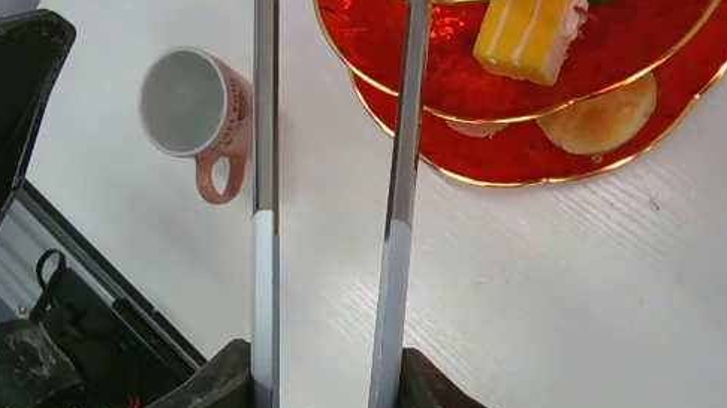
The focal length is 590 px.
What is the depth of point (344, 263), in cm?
43.9
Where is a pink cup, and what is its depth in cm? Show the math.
Pixel: (193, 97)
Edges: (154, 62), (246, 162)
Size in pixels = √((246 − 154)² + (162 − 62)²) = 136 px
True size ≈ 9.2 cm
Distance from the camera = focal length × true size ÷ size in pixels = 590 × 9.2 ÷ 136 = 39.9 cm
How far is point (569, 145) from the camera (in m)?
0.337
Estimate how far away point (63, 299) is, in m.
0.528
